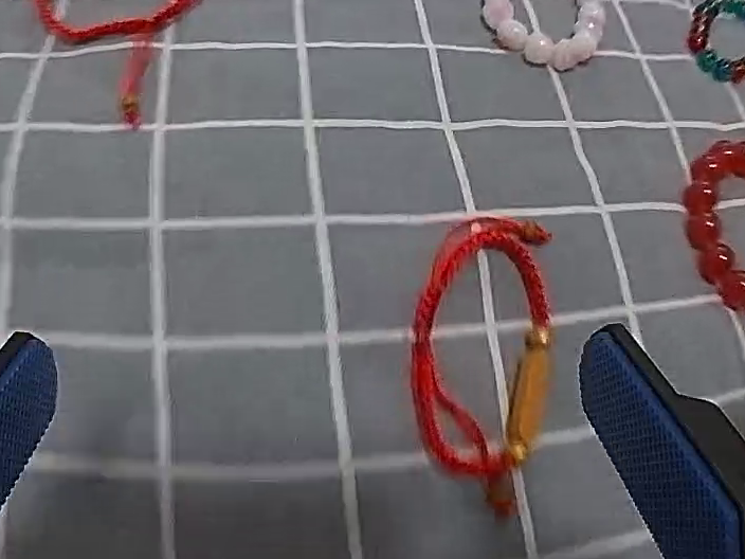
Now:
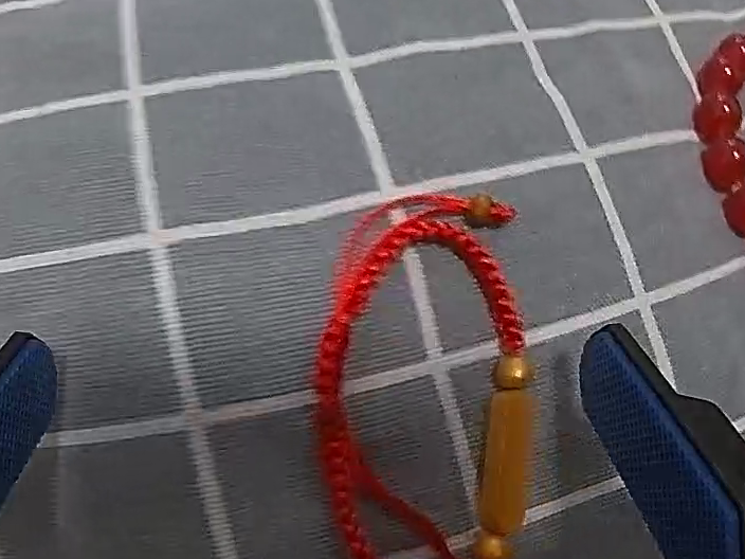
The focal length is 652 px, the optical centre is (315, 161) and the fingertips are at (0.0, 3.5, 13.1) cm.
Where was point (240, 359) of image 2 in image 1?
[366, 303]
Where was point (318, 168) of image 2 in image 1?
[426, 190]
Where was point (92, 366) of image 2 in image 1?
[268, 296]
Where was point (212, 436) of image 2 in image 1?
[342, 351]
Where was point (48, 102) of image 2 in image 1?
[244, 118]
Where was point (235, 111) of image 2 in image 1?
[374, 145]
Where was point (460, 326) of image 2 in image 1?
[508, 305]
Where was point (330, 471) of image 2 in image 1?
[417, 385]
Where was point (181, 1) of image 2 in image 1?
[339, 65]
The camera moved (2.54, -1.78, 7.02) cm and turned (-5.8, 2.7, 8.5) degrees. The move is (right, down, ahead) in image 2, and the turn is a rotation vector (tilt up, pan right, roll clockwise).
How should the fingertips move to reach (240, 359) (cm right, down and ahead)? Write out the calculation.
Same point in image 1: (366, 303)
Lens distortion: small
Without the rotation = (366, 303) rotated by (5.8, -2.7, -8.5) degrees = (350, 228)
Shift in y = 228 − 359 = -131 px
Pixels from centre = 228 − 161 = 67 px
Depth = (focal length × move down − pixels from centre × move ahead) ÷ shift = (652 × (-1.78) − 67 × 7.02) ÷ (-131) = (-1160.56 − 470.34) ÷ (-131) = -1630.9 ÷ (-131) = 12.4 cm
Right of the camera ≈ -1.5 cm
Down from the camera ≈ 3.9 cm
Offset = (right, down, depth) − fingertips = (-1.5, 3.9, 12.4) − (0.0, 3.5, 13.1) = (-1.5, 0.4, -0.7) cm
Between the fingers? yes
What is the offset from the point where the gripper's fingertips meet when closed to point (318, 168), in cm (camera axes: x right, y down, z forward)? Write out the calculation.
Same point in image 1: (426, 190)
Lens distortion: small
Without the rotation = (426, 190) rotated by (5.8, -2.7, -8.5) degrees = (393, 110)
Shift in x = 393 − 318 = 75 px
Pixels from centre = 393 − 315 = 78 px
Depth = (focal length × move right − pixels from centre × move ahead) ÷ shift = (652 × 2.54 − 78 × 7.02) ÷ 75 = (1656.08 − 547.56) ÷ 75 = 1108.52 ÷ 75 = 14.8 cm
Right of the camera = (x − centre x) × depth ÷ focal length = (318 − 315) × 14.8 ÷ 652 = 0.1 cm
Down from the camera = (y − centre y) × depth ÷ focal length = (168 − 161) × 14.8 ÷ 652 = 0.2 cm
Offset = (right, down, depth) − fingertips = (0.1, 0.2, 14.8) − (0.0, 3.5, 13.1) = (0.1, -3.3, 1.7) cm
Between the fingers? no
